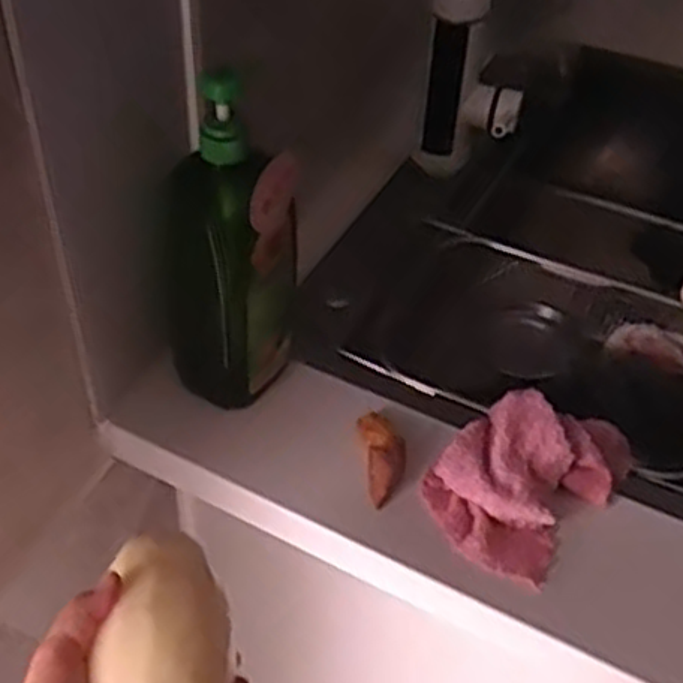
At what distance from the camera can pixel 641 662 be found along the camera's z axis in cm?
92.0

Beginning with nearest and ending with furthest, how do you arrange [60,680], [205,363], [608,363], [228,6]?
[60,680]
[205,363]
[608,363]
[228,6]

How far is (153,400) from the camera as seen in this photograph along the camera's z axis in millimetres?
787

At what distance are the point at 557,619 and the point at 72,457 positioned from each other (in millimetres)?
485

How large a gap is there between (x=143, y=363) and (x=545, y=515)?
33.7 cm

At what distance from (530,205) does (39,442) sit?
798 millimetres

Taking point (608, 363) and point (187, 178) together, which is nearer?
point (187, 178)

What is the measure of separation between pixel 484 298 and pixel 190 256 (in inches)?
11.72

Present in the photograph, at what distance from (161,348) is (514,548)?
322mm

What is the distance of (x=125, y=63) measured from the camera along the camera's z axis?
58.5cm

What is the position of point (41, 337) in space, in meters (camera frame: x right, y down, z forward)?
(-0.212, -0.003, 0.665)

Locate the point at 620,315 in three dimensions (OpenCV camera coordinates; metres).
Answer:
(0.258, -0.025, 0.919)

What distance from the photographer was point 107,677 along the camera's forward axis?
45.4 cm

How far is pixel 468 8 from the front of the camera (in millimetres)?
901

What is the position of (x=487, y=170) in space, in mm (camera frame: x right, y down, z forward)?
(160, -189, 1075)

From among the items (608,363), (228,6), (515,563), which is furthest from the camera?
(228,6)

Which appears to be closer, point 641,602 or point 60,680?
point 60,680

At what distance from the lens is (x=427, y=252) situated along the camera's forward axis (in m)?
0.940

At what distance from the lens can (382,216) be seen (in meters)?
0.978

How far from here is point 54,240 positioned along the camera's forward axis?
628 mm

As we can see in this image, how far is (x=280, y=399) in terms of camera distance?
0.798 m

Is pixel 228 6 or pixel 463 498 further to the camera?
pixel 228 6

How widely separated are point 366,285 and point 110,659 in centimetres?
52.1
